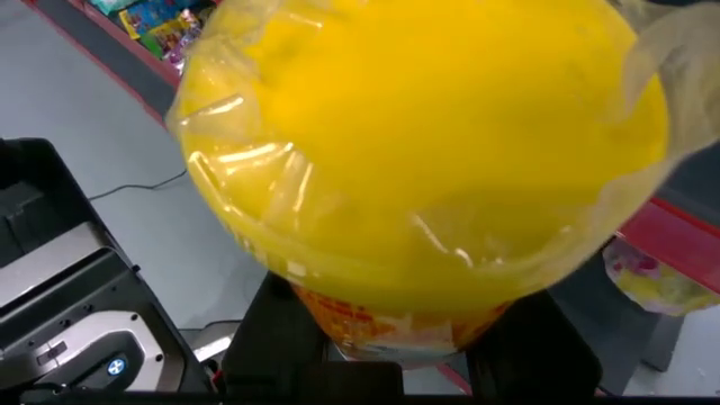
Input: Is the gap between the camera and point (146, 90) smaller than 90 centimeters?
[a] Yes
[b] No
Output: b
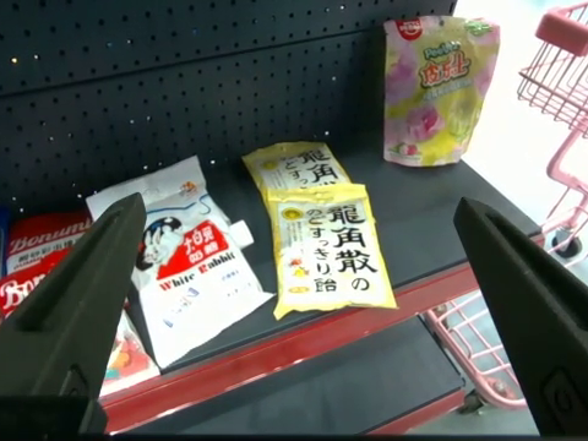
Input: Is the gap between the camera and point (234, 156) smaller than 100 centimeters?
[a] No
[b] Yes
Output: b
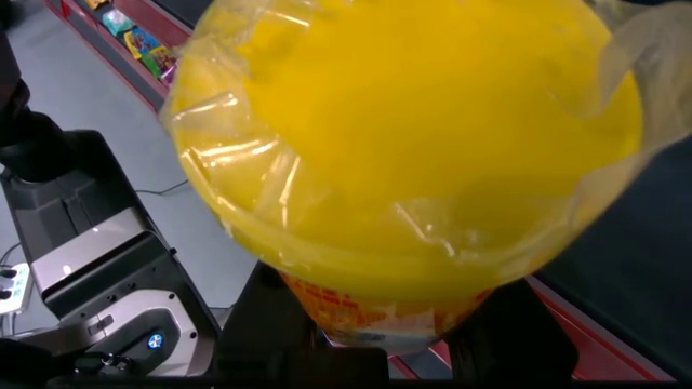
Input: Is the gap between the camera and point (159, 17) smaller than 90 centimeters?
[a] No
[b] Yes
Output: b
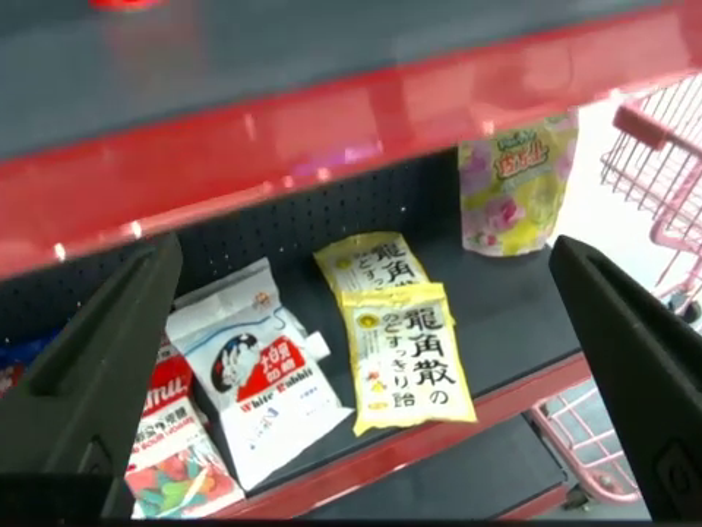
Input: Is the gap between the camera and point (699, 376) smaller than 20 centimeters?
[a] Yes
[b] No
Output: a
